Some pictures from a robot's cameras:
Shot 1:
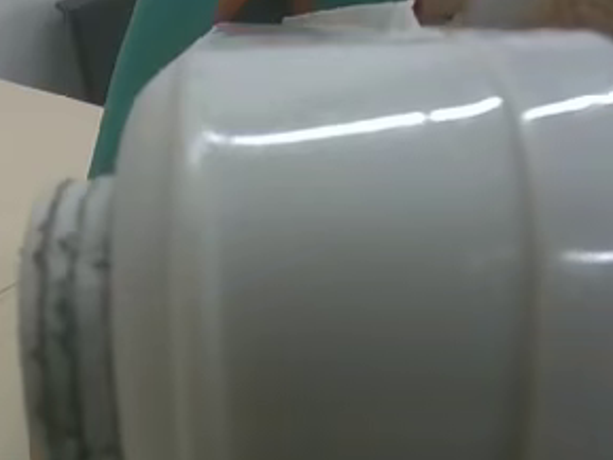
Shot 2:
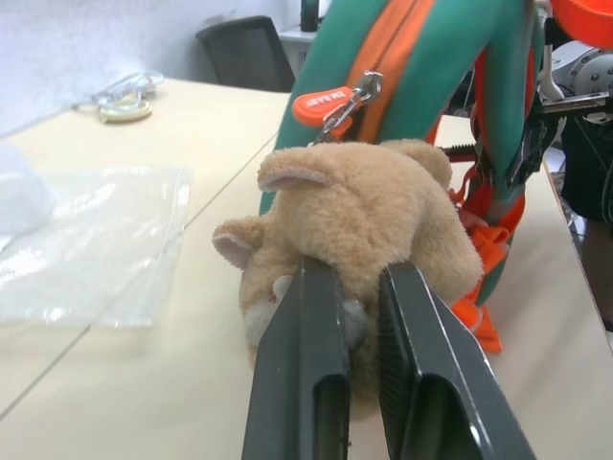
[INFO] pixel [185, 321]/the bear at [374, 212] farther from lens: pixel [185, 321]
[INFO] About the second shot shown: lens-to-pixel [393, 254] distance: 8.3 centimeters
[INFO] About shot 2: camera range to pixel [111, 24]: 76.1 centimeters
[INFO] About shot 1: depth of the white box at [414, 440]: 5.4 centimeters
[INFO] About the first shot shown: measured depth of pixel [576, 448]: 5.4 centimeters
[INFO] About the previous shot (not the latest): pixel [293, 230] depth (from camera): 5.4 centimeters
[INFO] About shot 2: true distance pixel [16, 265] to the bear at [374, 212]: 38.5 centimeters
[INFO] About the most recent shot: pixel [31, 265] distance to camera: 34.6 centimeters
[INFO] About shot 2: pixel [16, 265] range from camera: 34.5 centimeters
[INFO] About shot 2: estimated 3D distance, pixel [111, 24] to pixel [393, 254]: 90.4 centimeters
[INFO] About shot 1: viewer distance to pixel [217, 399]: 5.2 centimeters
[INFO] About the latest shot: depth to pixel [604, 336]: 31.4 centimeters
